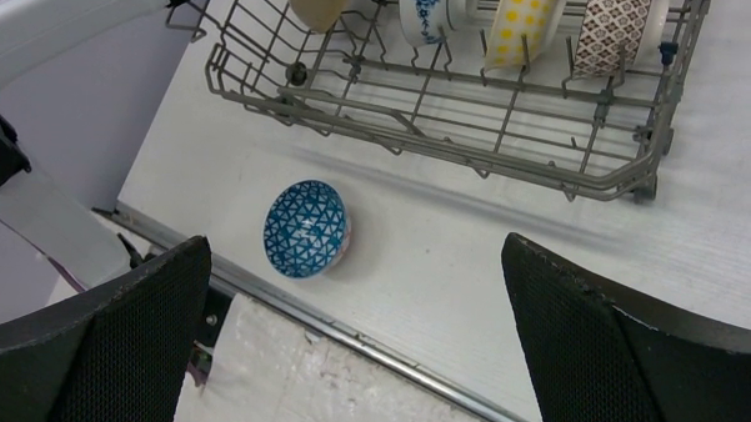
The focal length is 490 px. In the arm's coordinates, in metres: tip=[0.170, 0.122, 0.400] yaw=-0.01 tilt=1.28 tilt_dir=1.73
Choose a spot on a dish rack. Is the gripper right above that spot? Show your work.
Dish rack: pixel (591, 137)
Spot straight below the gripper: (559, 312)
Offset right in the image ≈ 0.053 m
Offset up in the image ≈ 0.155 m
Image right, in the arm's axes = (cos(yaw), sin(yaw)) = (cos(-0.01), sin(-0.01)) = (1.000, -0.010)
Image up, in the arm's axes = (-sin(yaw), cos(yaw)) = (0.010, 1.000)
Move = offset right × image right + offset up × image up = 0.053 × (1.000, -0.010) + 0.155 × (0.010, 1.000) = (0.055, 0.154) m
New position = tip + move = (0.170, 0.122) + (0.055, 0.154) = (0.225, 0.276) m
Distance to move = √(0.055² + 0.154²) = 0.164 m
Lined up (within 0.02 m)? 0.164 ≥ 0.02, so no
